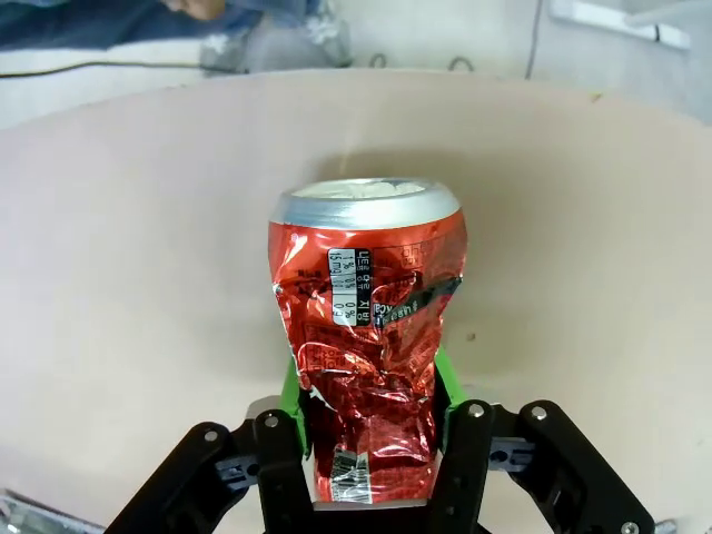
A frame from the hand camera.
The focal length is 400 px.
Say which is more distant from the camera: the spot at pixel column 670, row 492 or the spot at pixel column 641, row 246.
The spot at pixel column 670, row 492

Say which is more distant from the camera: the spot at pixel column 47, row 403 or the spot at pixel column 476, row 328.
The spot at pixel column 47, row 403

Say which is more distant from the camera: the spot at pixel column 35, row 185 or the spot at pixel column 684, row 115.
The spot at pixel column 35, row 185

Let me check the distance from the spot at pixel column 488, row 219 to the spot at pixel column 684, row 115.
9.5 cm

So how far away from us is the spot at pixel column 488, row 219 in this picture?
13.3 cm

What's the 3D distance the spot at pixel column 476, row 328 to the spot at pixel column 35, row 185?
20.0 cm

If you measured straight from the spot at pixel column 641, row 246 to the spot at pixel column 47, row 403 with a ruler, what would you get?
32.2 cm

